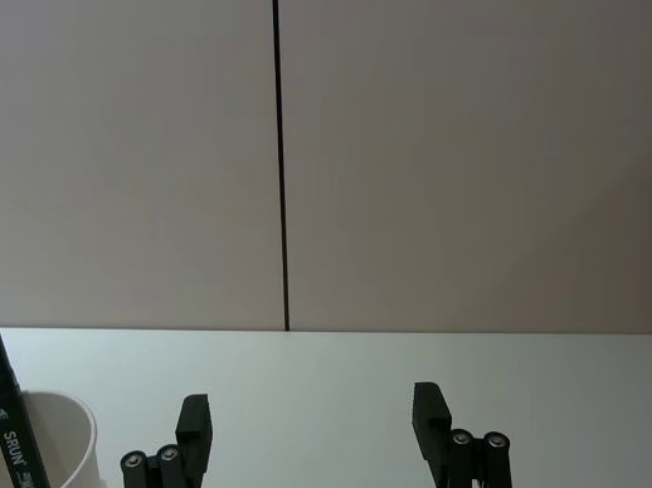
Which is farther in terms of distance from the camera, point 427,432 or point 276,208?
point 276,208

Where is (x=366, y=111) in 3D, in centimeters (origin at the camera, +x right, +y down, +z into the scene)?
(3.2, -10.4, 39.4)

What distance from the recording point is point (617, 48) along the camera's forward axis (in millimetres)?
370

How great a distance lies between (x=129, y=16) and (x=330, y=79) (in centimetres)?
15.5

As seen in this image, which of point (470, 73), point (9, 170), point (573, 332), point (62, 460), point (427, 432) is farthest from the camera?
point (573, 332)

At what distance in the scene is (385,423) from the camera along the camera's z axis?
1.305ft

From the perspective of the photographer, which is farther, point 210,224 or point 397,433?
point 210,224

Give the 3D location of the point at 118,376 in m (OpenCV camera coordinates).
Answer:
(-0.187, 0.120, 0.434)

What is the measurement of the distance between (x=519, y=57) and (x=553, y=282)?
208mm

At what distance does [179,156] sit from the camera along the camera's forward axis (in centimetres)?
41.0

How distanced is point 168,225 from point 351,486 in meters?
0.264

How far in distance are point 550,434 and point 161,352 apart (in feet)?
1.131

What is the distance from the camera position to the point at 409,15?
361 millimetres

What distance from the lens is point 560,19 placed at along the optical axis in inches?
14.23

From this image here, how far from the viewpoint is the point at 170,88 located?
38.4 centimetres

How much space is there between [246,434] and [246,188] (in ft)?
0.663

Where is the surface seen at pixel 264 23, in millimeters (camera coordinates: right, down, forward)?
(-45, -161, 363)

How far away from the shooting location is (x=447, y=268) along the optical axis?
18.13 inches

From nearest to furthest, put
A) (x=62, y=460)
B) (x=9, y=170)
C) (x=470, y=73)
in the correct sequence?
(x=62, y=460), (x=470, y=73), (x=9, y=170)

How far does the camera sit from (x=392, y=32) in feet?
1.201

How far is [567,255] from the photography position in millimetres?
453

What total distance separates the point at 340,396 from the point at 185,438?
0.283 meters
